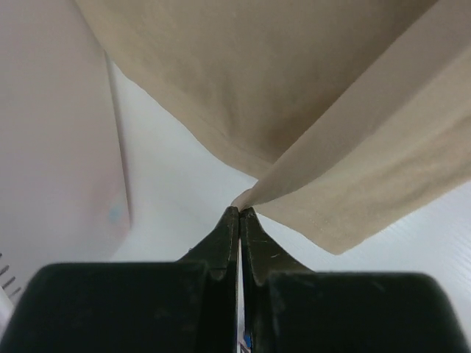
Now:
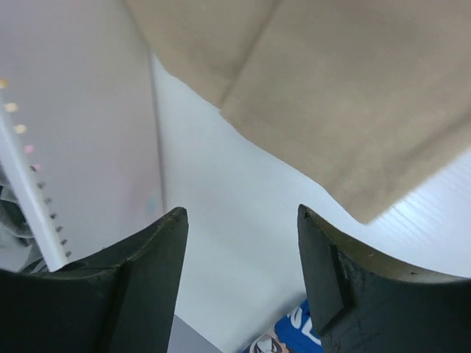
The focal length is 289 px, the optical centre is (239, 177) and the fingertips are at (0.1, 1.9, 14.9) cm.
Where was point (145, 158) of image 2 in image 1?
[105, 164]
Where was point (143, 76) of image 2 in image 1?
[100, 76]
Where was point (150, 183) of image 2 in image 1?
[112, 189]
